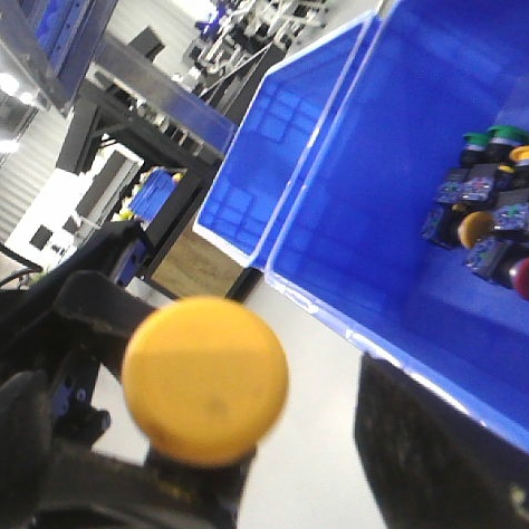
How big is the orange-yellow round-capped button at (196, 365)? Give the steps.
True span ≈ 3.8 cm
Edge pixels: (159, 309), (252, 448)
Apparent span = sqrt((252 - 159)^2 + (448 - 309)^2) = 167 px
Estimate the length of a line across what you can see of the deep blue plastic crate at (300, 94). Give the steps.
True span ≈ 32.2 cm
Edge pixels: (225, 251), (329, 35)
Apparent span = sqrt((329 - 225)^2 + (251 - 35)^2) = 240 px
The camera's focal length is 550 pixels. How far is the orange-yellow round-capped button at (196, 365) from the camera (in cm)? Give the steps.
Distance from the camera = focal length * true span / apparent span = 550 * 3.8 / 167 = 12.5 cm
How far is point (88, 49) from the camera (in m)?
0.96
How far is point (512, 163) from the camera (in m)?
0.52
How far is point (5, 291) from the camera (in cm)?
20.1
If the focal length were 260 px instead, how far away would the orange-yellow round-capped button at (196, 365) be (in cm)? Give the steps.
Distance from the camera = focal length * true span / apparent span = 260 * 3.8 / 167 = 5.9 cm
